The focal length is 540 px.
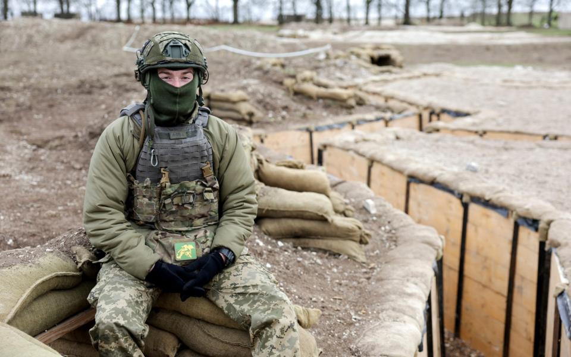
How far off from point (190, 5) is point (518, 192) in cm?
3666

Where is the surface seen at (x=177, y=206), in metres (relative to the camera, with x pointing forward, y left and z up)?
(2.71, 0.55, -0.14)

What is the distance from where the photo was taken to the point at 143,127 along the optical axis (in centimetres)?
265

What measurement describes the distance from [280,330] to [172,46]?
1443 millimetres

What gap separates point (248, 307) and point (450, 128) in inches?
330

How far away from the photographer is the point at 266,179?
16.3ft

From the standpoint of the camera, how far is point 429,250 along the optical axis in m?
4.67

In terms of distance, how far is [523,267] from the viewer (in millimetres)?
5352

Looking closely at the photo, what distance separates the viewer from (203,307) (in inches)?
106

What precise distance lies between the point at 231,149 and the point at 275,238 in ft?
6.35

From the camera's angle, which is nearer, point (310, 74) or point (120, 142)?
point (120, 142)

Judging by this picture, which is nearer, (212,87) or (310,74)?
(212,87)

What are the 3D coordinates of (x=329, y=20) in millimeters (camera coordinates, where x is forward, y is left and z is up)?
(45438, -3763, 13410)

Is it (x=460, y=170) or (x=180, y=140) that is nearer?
(x=180, y=140)

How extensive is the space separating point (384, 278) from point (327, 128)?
6466mm

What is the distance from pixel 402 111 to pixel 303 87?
7.84 feet

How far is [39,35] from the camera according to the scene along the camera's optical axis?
17766 millimetres

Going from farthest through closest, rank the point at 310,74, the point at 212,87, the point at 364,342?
the point at 310,74 > the point at 212,87 > the point at 364,342

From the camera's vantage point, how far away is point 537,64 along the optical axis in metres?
21.0

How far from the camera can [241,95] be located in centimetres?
992

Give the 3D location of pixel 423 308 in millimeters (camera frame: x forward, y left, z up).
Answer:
(3822, -988, -928)

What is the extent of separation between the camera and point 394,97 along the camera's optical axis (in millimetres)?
13531

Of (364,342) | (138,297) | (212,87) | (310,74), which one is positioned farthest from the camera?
(310,74)
